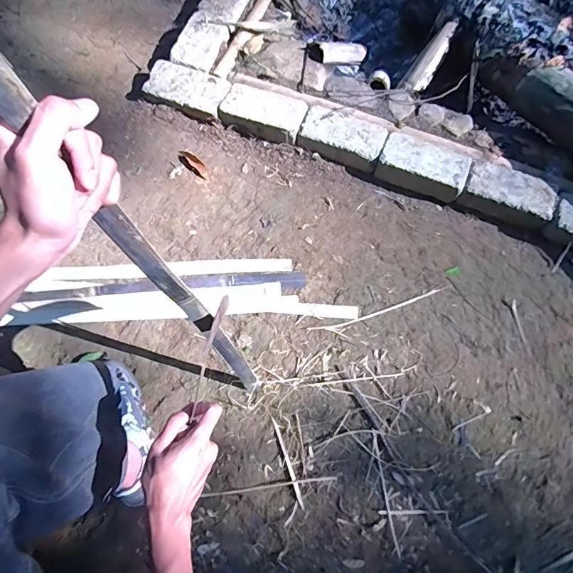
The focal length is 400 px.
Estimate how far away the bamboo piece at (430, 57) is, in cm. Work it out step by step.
Opposite edges: (457, 22), (408, 91)
Actual span ~ 23.2 cm
Span in pixels = sqrt((457 - 408)**2 + (91 - 22)**2) = 85 px
Distance from the camera = focal length * actual span / span in pixels = 400 * 23.2 / 85 = 109.2 cm
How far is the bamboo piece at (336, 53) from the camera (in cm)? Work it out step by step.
Opposite edges: (307, 52), (366, 54)
Actual span ~ 17.2 cm
Span in pixels = sqrt((366 - 307)**2 + (54 - 52)**2) = 59 px
Distance from the camera = focal length * actual span / span in pixels = 400 * 17.2 / 59 = 116.6 cm
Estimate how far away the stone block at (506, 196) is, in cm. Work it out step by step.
Opposite edges: (467, 181), (554, 212)
Actual span ~ 22.5 cm
Span in pixels = sqrt((554 - 467)**2 + (212 - 181)**2) = 92 px
Distance from the camera = focal length * actual span / span in pixels = 400 * 22.5 / 92 = 97.8 cm
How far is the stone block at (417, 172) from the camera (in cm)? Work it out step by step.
Opposite edges: (380, 153), (465, 184)
Actual span ~ 22.5 cm
Span in pixels = sqrt((465 - 380)**2 + (184 - 153)**2) = 90 px
Distance from the camera = focal length * actual span / span in pixels = 400 * 22.5 / 90 = 100.0 cm
